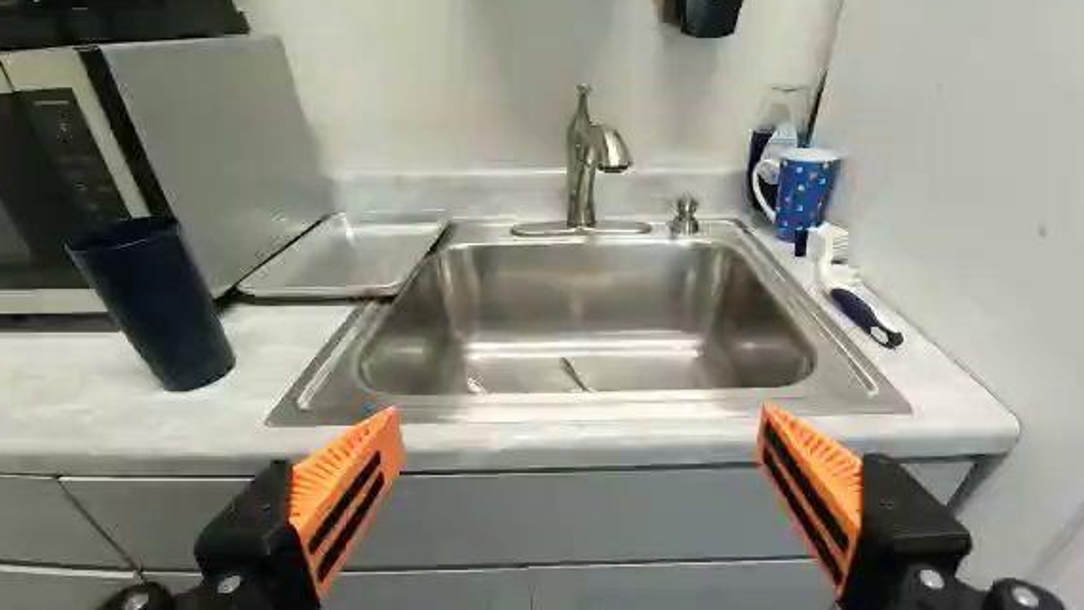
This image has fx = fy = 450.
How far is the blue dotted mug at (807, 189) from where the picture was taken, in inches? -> 29.1 in.
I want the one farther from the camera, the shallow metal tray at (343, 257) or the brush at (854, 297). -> The shallow metal tray.
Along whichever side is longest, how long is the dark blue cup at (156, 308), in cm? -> 18.1 cm.
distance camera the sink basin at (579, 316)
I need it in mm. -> 878 mm.
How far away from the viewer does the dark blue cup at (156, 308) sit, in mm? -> 434 mm.
